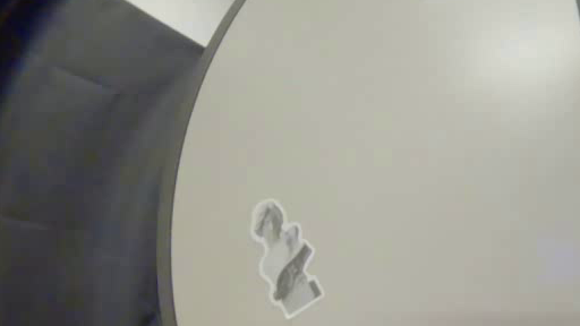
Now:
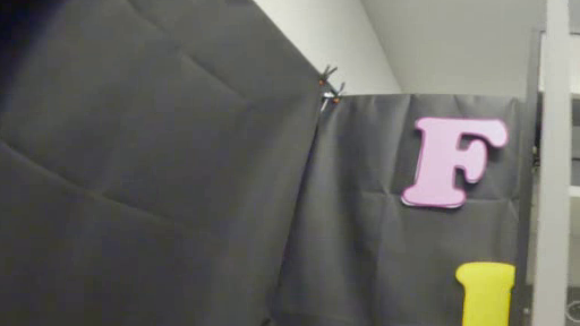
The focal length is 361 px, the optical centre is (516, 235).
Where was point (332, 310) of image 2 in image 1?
hidden
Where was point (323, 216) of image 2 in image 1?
hidden
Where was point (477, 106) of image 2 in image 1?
hidden
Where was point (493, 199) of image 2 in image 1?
hidden
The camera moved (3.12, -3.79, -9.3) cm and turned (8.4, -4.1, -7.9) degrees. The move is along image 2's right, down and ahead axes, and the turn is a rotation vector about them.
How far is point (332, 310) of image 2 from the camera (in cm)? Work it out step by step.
Match in image 1: hidden, so can't triangulate
Estimated depth ≈ 69.8 cm
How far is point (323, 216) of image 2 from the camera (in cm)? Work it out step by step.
Match in image 1: hidden, so can't triangulate
Estimated depth ≈ 74.1 cm
